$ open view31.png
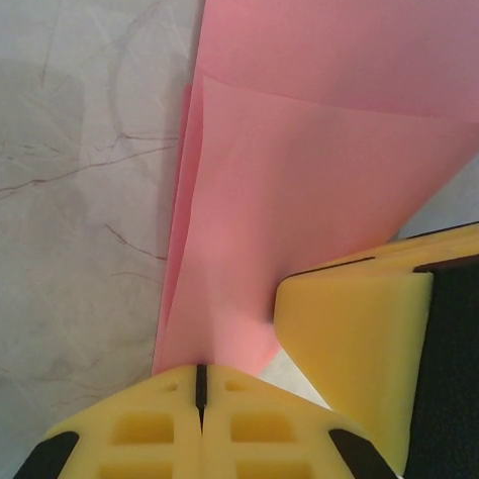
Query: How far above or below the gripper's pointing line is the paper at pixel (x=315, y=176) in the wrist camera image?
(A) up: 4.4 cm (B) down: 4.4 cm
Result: (A) up: 4.4 cm
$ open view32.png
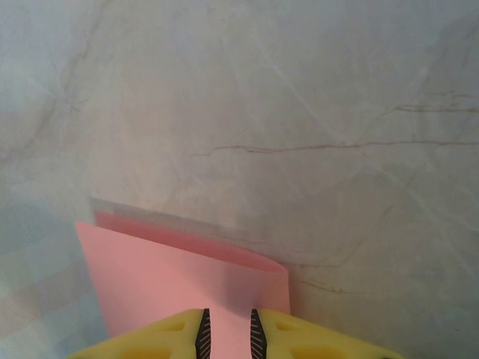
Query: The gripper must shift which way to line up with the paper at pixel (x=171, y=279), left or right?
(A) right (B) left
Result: (B) left
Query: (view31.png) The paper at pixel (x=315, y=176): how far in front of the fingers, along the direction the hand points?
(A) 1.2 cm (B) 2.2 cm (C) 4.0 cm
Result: (B) 2.2 cm
